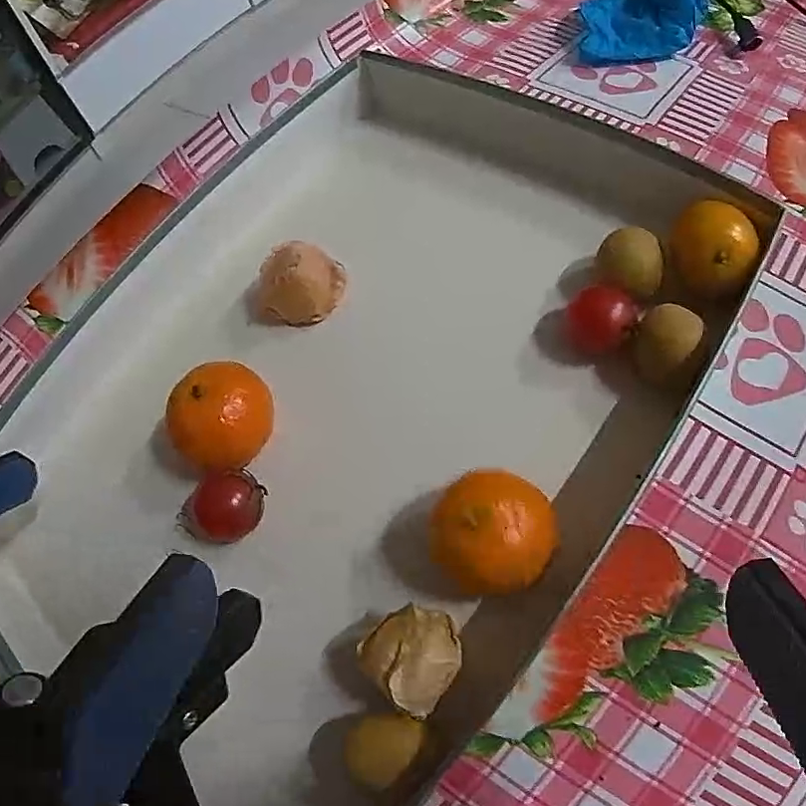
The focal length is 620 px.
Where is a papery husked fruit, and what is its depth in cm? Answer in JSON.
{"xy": [300, 284], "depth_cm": 21.4}
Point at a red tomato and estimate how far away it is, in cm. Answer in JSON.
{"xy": [227, 506], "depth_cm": 17.7}
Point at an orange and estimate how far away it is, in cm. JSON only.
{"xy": [220, 414], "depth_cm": 18.3}
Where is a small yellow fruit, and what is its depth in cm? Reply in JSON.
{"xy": [385, 746], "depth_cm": 13.9}
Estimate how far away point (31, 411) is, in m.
0.20
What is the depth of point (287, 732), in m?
0.16
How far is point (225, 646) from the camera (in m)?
0.12
